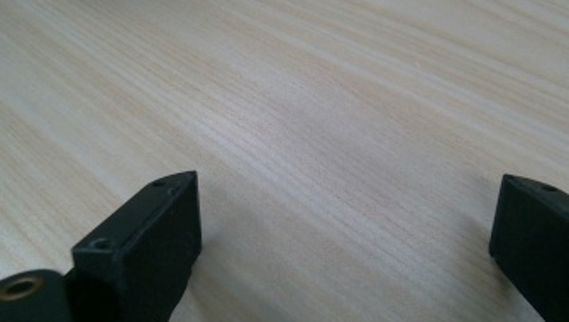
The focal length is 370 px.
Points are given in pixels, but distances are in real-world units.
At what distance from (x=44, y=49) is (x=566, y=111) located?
197 mm

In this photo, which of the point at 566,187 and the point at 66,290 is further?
the point at 566,187

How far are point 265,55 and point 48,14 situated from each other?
0.097 metres

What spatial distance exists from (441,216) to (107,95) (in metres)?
0.122

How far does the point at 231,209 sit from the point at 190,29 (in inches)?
3.20

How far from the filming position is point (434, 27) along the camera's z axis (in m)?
0.144

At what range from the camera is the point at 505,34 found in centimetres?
14.0

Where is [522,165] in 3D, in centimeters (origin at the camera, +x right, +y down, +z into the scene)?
(7.6, 0.1, 11.3)

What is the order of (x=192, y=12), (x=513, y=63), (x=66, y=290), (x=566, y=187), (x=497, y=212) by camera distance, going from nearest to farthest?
(x=66, y=290) → (x=497, y=212) → (x=566, y=187) → (x=513, y=63) → (x=192, y=12)

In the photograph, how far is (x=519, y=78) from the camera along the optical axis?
5.08 inches

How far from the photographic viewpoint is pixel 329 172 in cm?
11.7

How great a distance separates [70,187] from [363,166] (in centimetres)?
9.4

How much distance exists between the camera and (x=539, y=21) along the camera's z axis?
142mm

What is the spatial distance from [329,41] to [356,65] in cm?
1.6

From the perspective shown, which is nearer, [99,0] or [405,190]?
[405,190]

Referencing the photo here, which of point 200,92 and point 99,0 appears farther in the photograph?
point 99,0

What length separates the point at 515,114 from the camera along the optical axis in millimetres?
122

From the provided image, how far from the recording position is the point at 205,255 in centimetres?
10.7

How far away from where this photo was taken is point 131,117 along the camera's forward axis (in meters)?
0.133

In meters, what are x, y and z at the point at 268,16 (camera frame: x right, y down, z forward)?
(-0.006, -0.060, 0.153)

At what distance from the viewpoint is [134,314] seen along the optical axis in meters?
0.064

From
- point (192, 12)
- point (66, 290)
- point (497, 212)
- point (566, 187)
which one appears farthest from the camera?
point (192, 12)

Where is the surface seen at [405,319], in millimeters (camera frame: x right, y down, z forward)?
(32, 42, 94)
